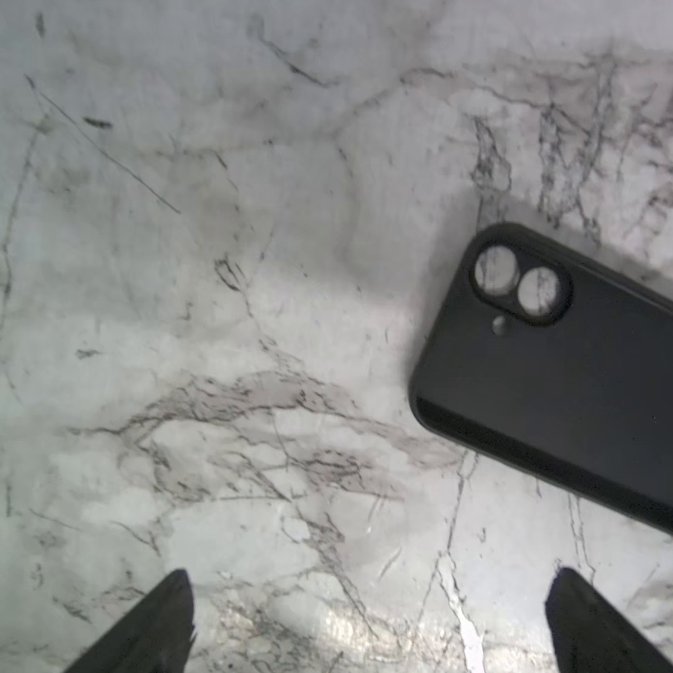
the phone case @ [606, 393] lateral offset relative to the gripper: right: 9 centimetres
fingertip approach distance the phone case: 7 centimetres
